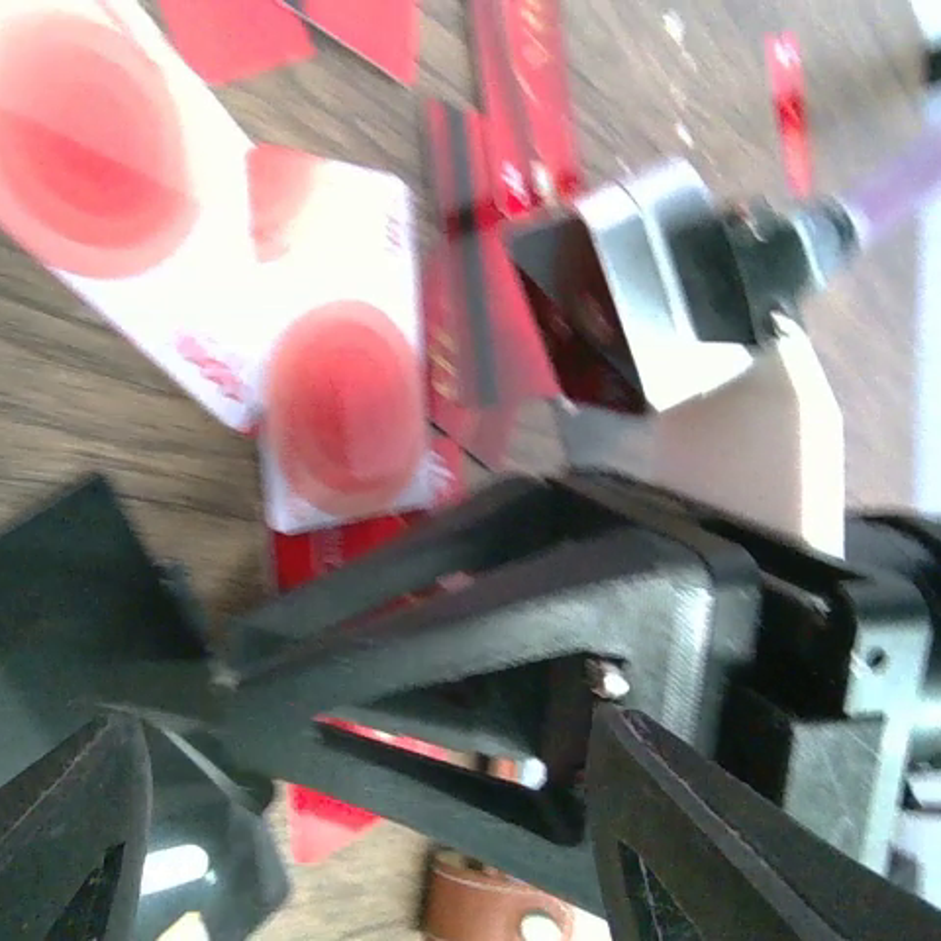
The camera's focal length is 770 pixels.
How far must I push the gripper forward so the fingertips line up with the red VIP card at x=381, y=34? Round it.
16 cm.
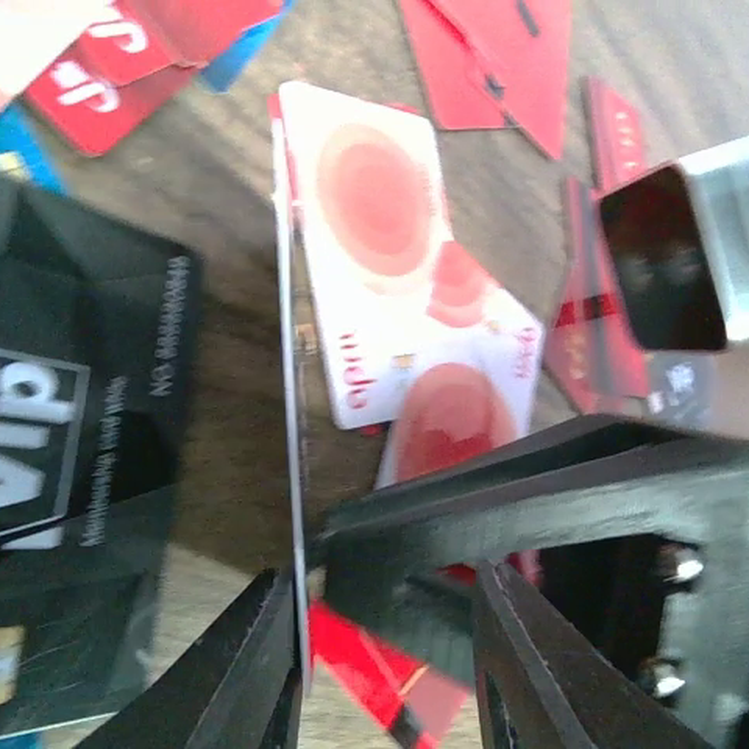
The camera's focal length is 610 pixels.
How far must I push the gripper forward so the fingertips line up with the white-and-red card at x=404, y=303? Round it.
9 cm.
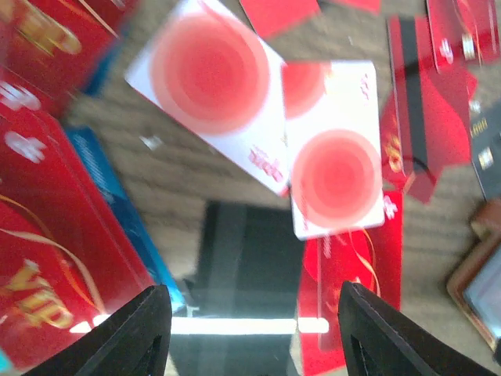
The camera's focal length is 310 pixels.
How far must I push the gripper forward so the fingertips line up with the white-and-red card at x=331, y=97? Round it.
9 cm.
